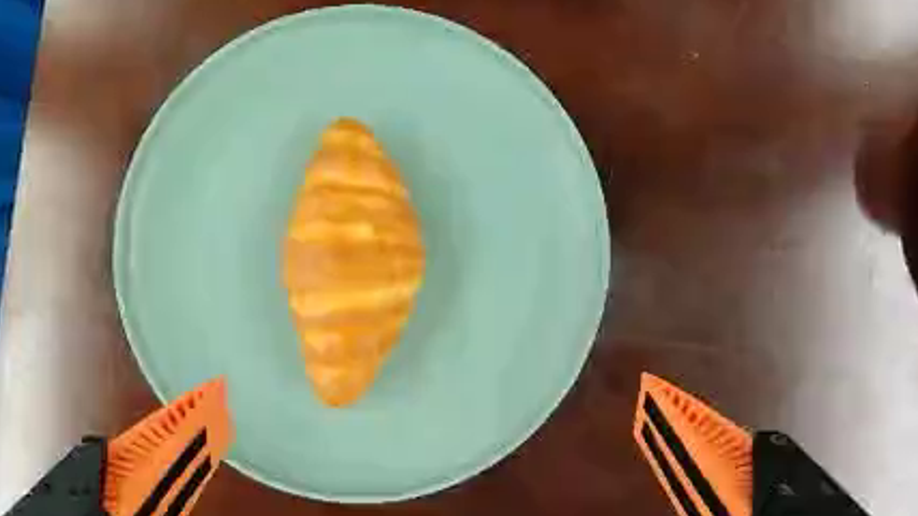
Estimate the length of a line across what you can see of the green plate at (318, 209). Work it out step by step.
Real size ≈ 25.8 cm
Opposite edges: (183, 82), (543, 420)
Apparent size = √((543 - 183)² + (420 - 82)²) = 494 px
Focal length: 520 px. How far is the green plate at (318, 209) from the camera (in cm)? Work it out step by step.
Depth = focal length × real size / apparent size = 520 × 25.8 / 494 = 27.2 cm
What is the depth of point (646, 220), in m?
0.278
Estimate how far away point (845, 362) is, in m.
0.275
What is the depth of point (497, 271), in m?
0.274
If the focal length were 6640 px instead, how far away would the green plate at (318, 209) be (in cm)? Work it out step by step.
Depth = focal length × real size / apparent size = 6640 × 25.8 / 494 = 346.8 cm
